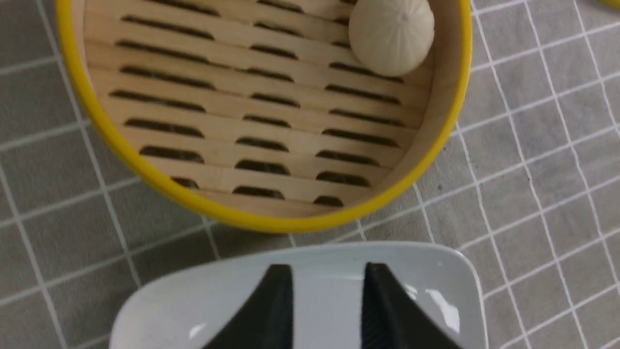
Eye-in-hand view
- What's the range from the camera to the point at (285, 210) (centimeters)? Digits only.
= 24.7
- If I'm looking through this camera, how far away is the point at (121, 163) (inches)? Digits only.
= 10.4
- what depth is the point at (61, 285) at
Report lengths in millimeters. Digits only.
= 252
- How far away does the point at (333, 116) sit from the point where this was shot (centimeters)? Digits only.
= 26.9
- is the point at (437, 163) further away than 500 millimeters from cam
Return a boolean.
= false
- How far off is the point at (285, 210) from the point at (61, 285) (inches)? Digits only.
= 5.3
